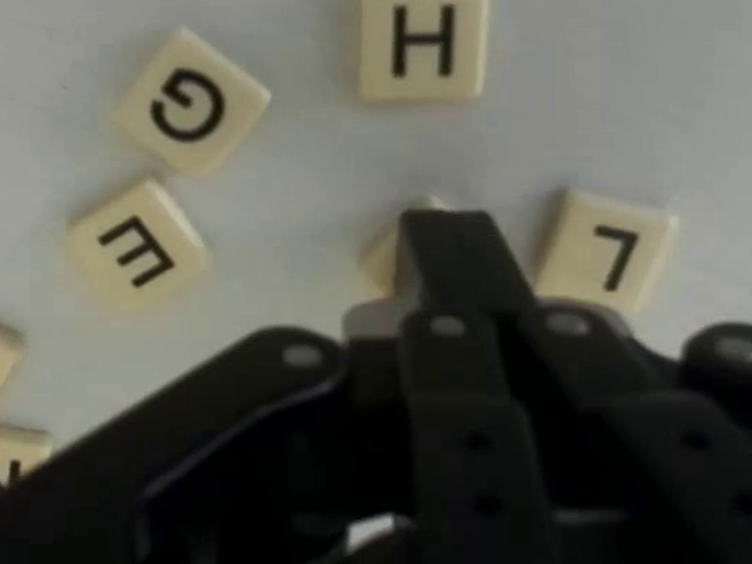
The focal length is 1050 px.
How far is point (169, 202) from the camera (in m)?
0.171
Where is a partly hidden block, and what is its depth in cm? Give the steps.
Location: (610, 239)
Opposite edges: (549, 241), (661, 269)
Size in the image = √((661 − 549)² + (269 − 241)²) = 115 px
Real size ≈ 2.0 cm
Depth = focal length × real size ÷ size in the image = 1050 × 2.0 ÷ 115 = 18.3 cm
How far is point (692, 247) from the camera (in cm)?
17.6
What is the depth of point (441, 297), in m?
0.138
